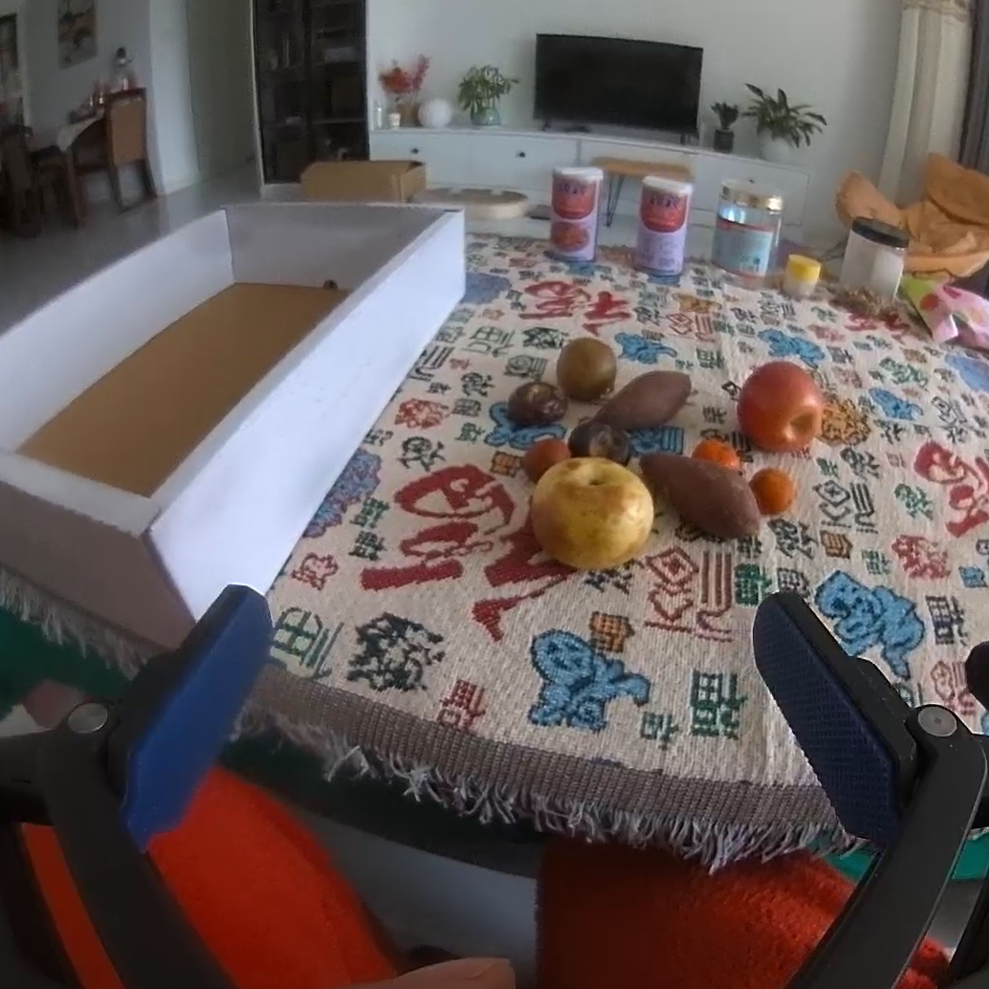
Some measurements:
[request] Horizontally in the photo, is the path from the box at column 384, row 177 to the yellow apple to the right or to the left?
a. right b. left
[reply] a
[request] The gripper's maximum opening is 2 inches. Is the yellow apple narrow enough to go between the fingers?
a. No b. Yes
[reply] a
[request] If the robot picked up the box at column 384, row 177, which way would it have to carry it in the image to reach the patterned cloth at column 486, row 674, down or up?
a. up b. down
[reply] b
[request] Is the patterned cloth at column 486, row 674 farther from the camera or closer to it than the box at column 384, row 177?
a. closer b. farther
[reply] a
